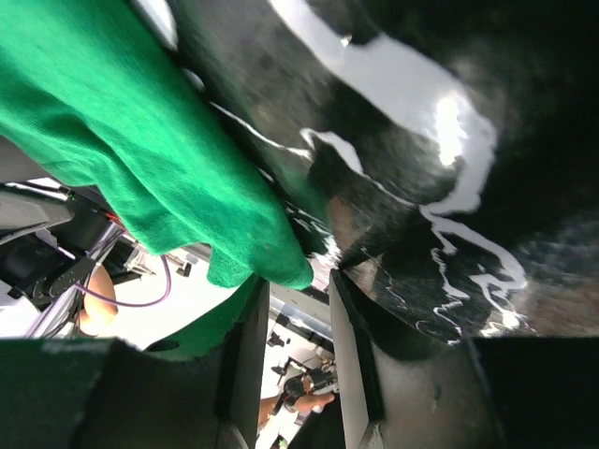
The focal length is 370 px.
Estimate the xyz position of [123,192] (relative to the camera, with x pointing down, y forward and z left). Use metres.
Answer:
(-0.015, 0.146, 0.072)

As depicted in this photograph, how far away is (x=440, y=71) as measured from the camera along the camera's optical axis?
0.126ft

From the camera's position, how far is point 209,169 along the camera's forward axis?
0.281 ft

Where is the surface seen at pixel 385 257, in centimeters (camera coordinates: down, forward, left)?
(0.8, 10.4, -2.3)

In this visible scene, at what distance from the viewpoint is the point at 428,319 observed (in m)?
0.15

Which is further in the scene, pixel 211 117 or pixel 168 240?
pixel 168 240

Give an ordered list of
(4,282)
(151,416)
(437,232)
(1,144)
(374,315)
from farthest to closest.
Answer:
1. (4,282)
2. (1,144)
3. (374,315)
4. (437,232)
5. (151,416)

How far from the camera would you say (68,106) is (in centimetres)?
11.1

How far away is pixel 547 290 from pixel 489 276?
0.037 ft

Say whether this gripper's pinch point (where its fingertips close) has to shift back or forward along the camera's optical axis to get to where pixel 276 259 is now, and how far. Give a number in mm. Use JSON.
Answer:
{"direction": "back", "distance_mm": 28}

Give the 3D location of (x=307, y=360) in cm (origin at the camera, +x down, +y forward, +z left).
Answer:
(37.8, 104.7, -1.2)

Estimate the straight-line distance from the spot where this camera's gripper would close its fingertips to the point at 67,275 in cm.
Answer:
42.1

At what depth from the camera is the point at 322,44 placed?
0.143 feet

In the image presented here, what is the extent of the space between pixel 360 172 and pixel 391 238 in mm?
27

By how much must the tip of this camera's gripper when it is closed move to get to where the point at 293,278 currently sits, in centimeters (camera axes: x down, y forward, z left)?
(-0.1, -1.3, 0.2)

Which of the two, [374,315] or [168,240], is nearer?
[374,315]

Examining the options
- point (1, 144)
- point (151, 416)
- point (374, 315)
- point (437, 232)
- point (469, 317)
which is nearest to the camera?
point (151, 416)

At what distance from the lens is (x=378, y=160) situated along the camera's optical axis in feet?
0.20

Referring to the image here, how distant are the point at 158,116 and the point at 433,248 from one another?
64 millimetres

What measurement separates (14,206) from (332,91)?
0.23m

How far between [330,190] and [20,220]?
0.22 meters

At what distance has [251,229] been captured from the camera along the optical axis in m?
0.11

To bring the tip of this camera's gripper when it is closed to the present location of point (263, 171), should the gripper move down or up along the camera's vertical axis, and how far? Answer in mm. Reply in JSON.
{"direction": "up", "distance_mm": 34}

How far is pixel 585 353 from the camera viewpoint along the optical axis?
0.03m

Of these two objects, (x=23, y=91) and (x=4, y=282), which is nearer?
(x=23, y=91)

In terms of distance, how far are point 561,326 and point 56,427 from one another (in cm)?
9.7

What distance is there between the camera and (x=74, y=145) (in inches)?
4.83
